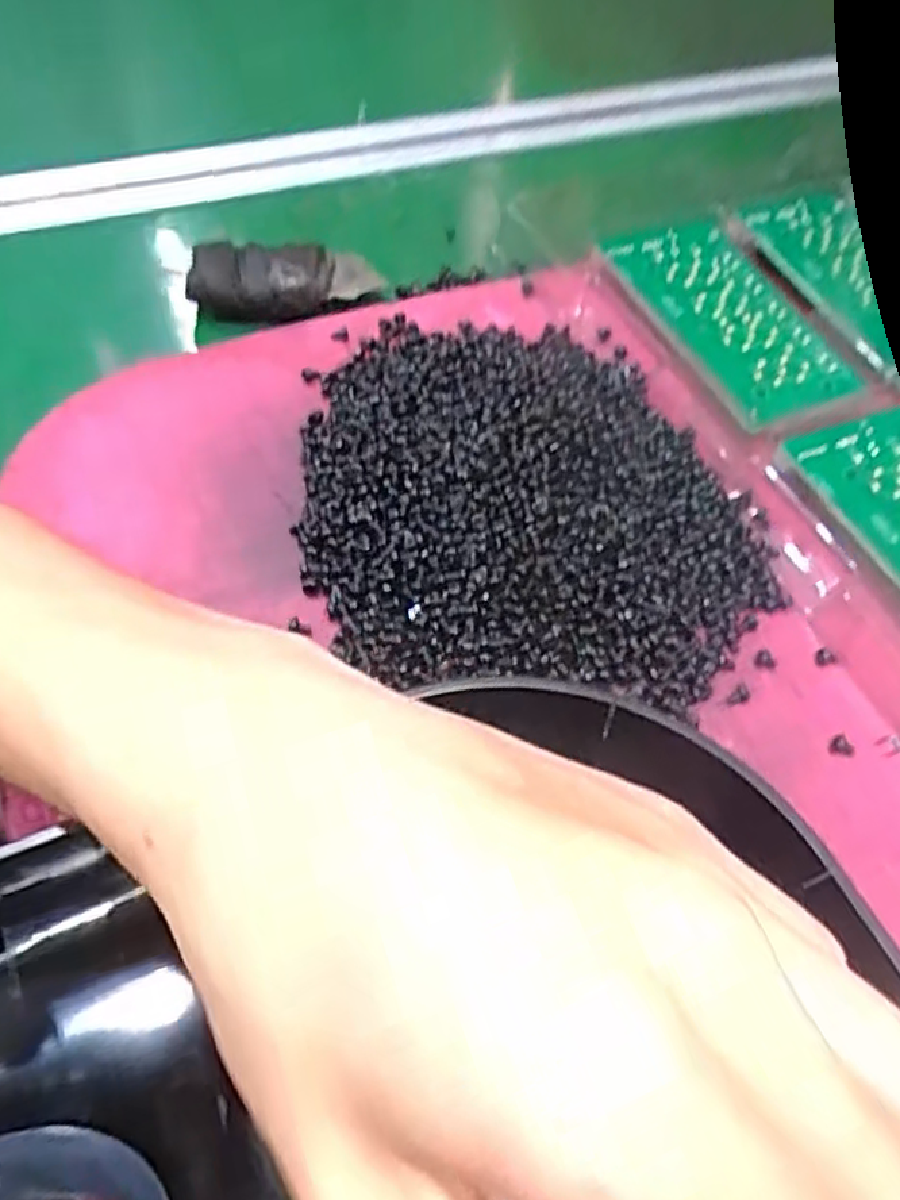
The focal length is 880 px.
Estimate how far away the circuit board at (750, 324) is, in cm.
32.1
